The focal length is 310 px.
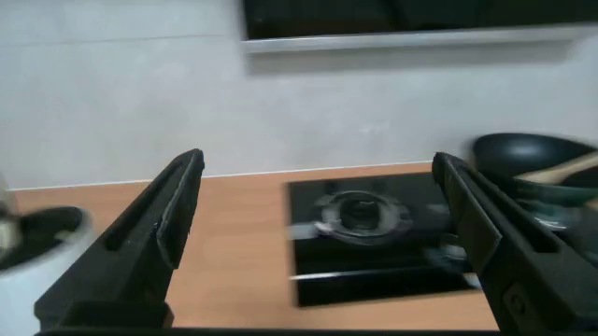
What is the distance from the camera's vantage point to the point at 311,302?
0.520 m

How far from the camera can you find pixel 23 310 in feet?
1.220

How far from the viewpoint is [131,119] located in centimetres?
85.7

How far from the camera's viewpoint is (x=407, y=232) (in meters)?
0.665

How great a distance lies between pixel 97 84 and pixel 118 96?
5.4 cm

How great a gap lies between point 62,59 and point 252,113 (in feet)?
1.603

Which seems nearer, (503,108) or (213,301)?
(213,301)

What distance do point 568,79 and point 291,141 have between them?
2.412 feet

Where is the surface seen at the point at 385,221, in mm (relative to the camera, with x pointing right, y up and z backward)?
(202, -125, -696)

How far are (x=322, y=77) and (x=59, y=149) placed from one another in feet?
2.569

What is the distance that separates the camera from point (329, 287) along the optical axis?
547 mm

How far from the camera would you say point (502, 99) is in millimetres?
860

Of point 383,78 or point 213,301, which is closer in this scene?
point 213,301

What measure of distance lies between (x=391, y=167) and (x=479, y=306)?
49.3 centimetres

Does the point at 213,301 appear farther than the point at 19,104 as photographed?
No

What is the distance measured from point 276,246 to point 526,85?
0.791 metres

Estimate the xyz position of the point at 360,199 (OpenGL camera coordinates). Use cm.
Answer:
(15.7, -8.0, -75.6)

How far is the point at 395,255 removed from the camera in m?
0.611

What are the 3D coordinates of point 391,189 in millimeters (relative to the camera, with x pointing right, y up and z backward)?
(250, -61, -810)

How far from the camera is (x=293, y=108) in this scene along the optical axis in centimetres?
88.0

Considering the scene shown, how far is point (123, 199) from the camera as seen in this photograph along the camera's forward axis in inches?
30.40
